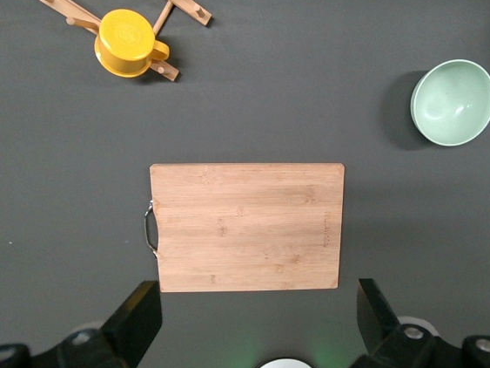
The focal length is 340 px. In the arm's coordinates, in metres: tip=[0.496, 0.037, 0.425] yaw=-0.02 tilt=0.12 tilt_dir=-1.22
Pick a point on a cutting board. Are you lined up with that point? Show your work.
Cutting board: at (247, 227)
Spot straight below the gripper: (264, 159)
Offset right in the image ≈ -0.033 m
Offset up in the image ≈ -0.120 m
Image right, in the arm's axes = (cos(yaw), sin(yaw)) = (cos(-0.02), sin(-0.02)) = (1.000, -0.020)
Image up, in the arm's axes = (-sin(yaw), cos(yaw)) = (0.020, 1.000)
Move = offset right · image right + offset up · image up = -0.033 · (1.000, -0.020) + (-0.120) · (0.020, 1.000) = (-0.035, -0.119) m
New position = tip + move = (0.496, 0.037) + (-0.035, -0.119) = (0.461, -0.082) m
Length of the move = √((-0.035)² + (-0.119)²) = 0.124 m
Lined up (within 0.02 m)? 0.124 ≥ 0.02, so no
